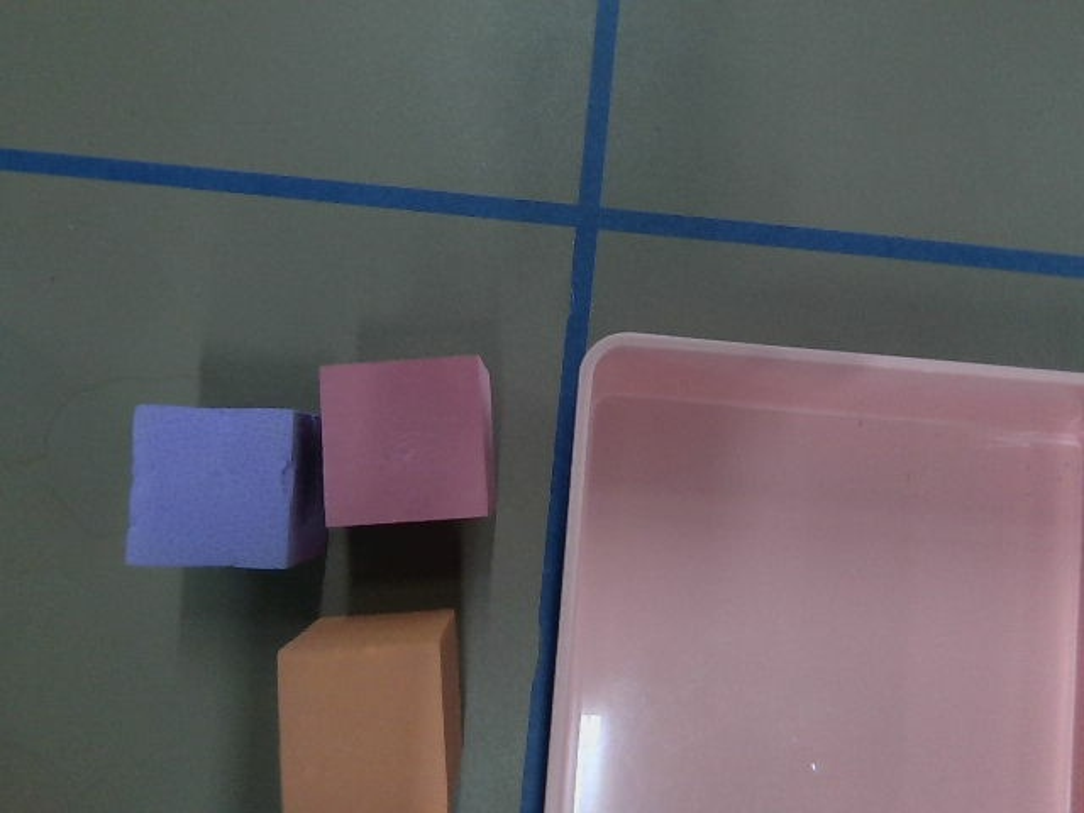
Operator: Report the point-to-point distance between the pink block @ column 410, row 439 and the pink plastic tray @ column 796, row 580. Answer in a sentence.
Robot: The distance is about 17.9 cm.
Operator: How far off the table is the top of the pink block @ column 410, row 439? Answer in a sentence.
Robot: Its top is 6.5 cm up.
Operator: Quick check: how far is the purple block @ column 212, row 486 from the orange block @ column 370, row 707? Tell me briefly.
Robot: Just about 9.6 cm.
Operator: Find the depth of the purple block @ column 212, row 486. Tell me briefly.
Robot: Roughly 28.3 cm from the viewpoint.
